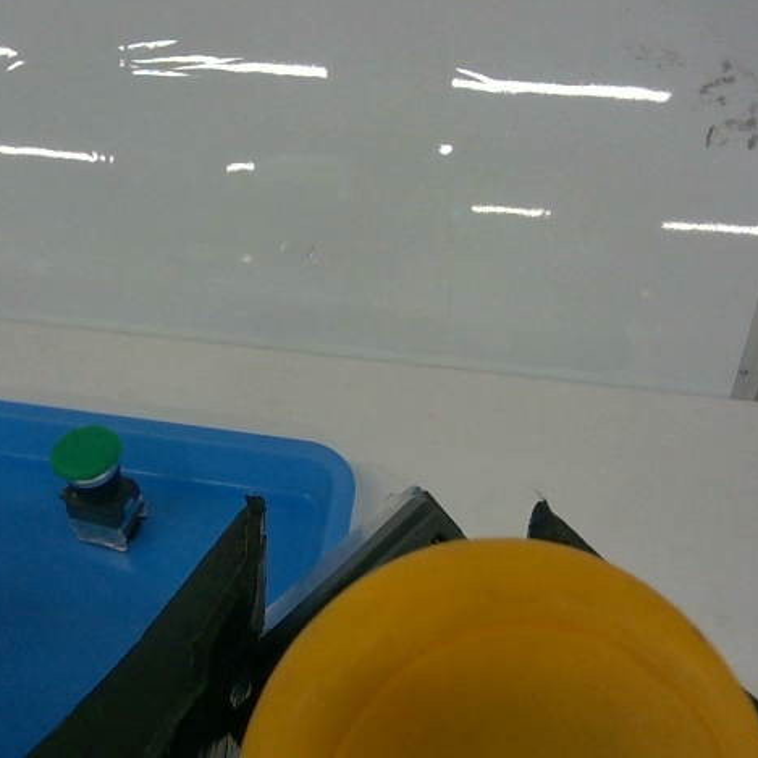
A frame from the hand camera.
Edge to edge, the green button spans 0.036 meters.
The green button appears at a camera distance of 0.355 meters.
